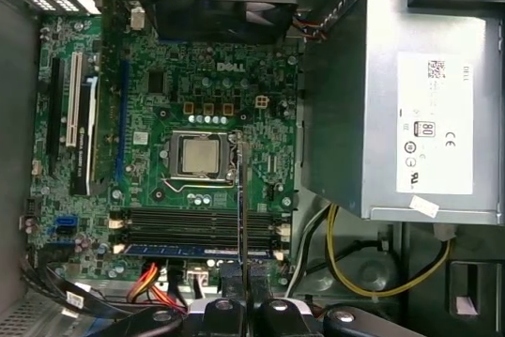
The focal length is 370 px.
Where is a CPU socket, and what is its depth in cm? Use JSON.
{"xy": [198, 154], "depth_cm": 33.9}
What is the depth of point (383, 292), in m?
0.297
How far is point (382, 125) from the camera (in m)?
0.207
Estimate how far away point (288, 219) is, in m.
0.339
